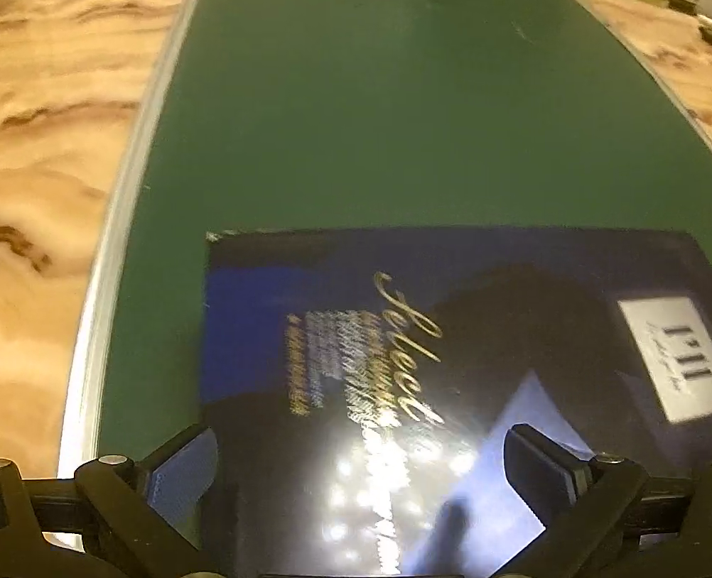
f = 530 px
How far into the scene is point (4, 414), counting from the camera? 0.245 m
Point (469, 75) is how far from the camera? 0.475 m
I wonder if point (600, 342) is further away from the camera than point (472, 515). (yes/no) yes
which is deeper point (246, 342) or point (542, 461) point (246, 342)
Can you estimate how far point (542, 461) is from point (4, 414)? 0.275 m
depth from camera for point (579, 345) 0.223 m
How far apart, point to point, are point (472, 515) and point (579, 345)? 0.094 m
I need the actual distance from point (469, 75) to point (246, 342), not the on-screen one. 0.382 m
